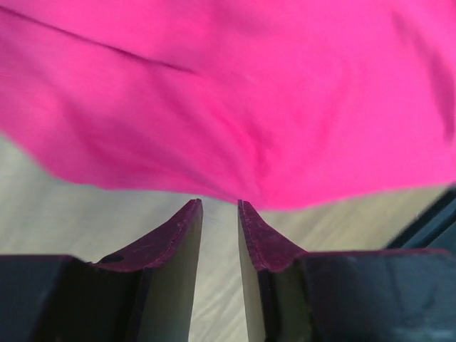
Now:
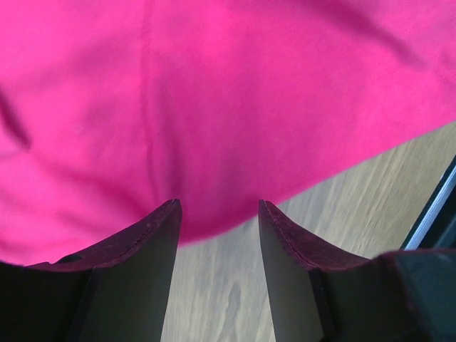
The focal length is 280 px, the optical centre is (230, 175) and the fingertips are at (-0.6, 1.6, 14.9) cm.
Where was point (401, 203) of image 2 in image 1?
[391, 223]
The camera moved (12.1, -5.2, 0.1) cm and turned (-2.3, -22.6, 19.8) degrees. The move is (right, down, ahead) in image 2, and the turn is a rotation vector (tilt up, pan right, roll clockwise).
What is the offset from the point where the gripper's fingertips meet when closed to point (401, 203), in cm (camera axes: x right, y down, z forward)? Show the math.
In image 1: (391, 223)
Lens distortion: small
With the camera's turn undone = (391, 223) rotated by (2.3, 22.6, -19.8) degrees = (601, 123)
Disparity in x = 601 - 401 = 200 px
Pixels from centre = 601 - 230 = 371 px
Depth = (focal length × move right - pixels from centre × move ahead) / disparity = (280 × 12.1 - 371 × 0.1) / 200 = (3388 - 37.1) / 200 = 3350.9 / 200 = 16.8 cm
Right of the camera = (x - centre x) × depth / focal length = (401 - 230) × 16.8 / 280 = 10.3 cm
Down from the camera = (y - centre y) × depth / focal length = (203 - 175) × 16.8 / 280 = 1.7 cm
From the fingertips = (right, down, depth) - fingertips = (10.3, 1.7, 16.8) - (-0.6, 1.6, 14.9) = (10.9, 0.1, 1.9) cm
Between the fingers? no
